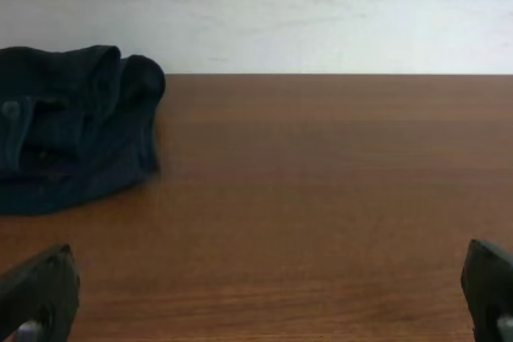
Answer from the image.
Fingertips to the fabric at 22,141, what's the distance, in metres? A rough figure will do.
Answer:
0.33 meters
